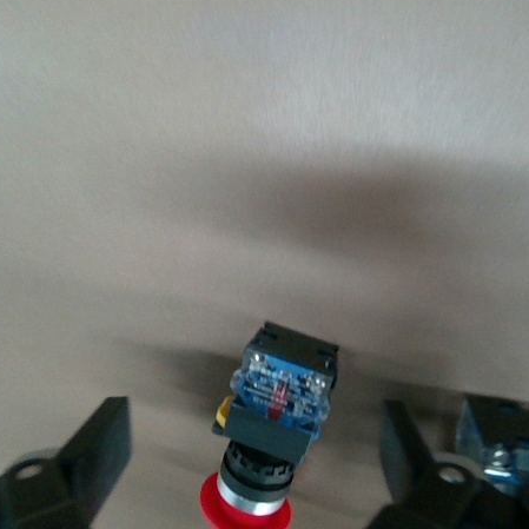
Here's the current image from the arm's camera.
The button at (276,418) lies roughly 0.3 in from the fingertips.
